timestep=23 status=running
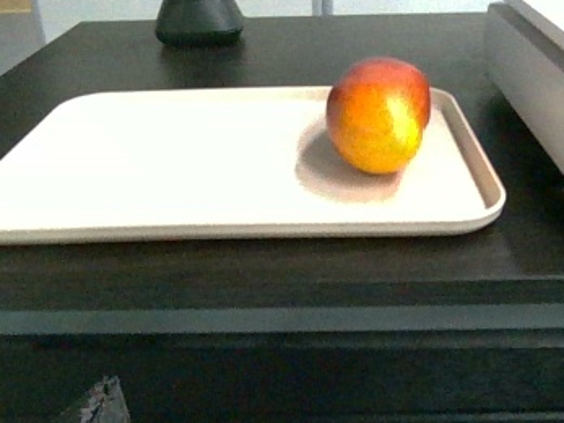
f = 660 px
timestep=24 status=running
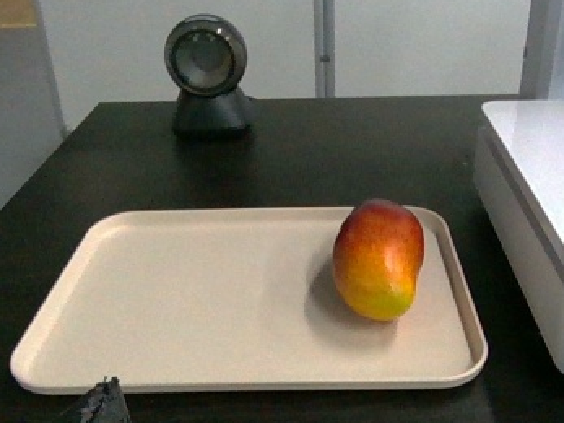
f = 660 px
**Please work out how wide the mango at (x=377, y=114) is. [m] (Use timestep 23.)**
0.061

